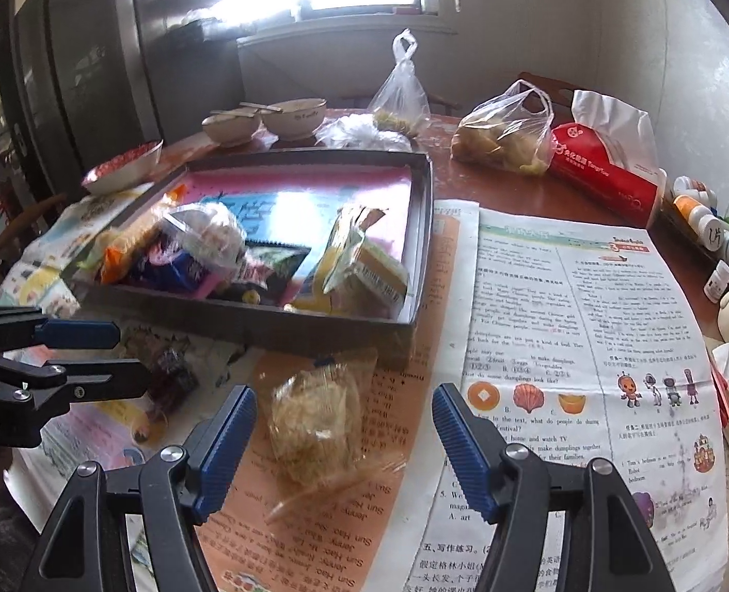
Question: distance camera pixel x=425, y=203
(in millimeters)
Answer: ~255 mm

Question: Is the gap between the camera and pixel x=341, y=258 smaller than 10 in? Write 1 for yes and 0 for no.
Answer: 1

